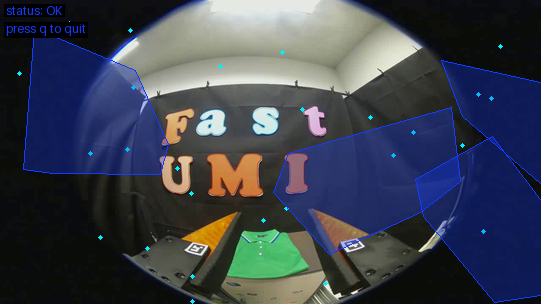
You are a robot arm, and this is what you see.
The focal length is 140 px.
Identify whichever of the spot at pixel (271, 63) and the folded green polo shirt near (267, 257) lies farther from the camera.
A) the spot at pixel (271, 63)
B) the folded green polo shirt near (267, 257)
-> A) the spot at pixel (271, 63)
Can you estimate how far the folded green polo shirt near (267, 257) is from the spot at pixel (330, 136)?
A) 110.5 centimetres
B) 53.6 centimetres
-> A) 110.5 centimetres
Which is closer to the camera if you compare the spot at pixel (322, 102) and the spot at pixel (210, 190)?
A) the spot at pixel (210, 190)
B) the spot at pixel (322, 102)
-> A) the spot at pixel (210, 190)
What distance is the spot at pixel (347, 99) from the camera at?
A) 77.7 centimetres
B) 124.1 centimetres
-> B) 124.1 centimetres
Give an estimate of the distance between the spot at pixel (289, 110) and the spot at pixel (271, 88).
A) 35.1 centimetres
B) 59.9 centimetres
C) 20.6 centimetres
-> A) 35.1 centimetres
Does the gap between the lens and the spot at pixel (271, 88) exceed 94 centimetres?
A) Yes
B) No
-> A) Yes
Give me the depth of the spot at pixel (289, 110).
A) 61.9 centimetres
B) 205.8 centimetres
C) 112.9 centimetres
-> C) 112.9 centimetres
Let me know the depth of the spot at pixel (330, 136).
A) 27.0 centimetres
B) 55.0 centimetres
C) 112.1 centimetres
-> C) 112.1 centimetres
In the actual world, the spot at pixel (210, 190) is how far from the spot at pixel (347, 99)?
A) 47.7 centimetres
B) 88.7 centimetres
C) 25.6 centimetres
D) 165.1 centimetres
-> D) 165.1 centimetres
